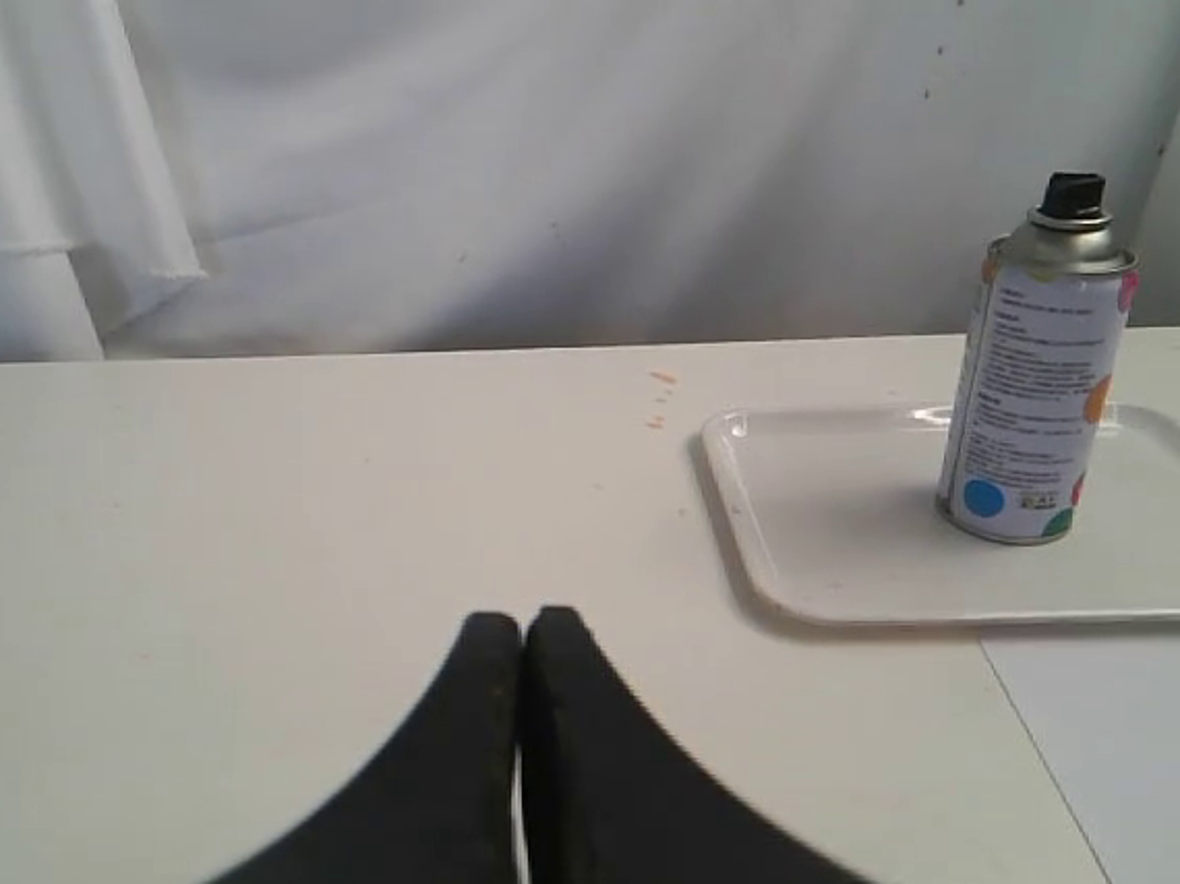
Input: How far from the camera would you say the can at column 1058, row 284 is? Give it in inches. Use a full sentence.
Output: The estimated depth of the can at column 1058, row 284 from the camera is 16.4 in.
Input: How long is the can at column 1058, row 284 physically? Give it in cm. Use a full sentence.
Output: The maximum extent of the can at column 1058, row 284 is roughly 16.3 cm.
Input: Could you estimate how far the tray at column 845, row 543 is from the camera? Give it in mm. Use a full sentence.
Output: Measured from the camera, the tray at column 845, row 543 is 481 mm away.
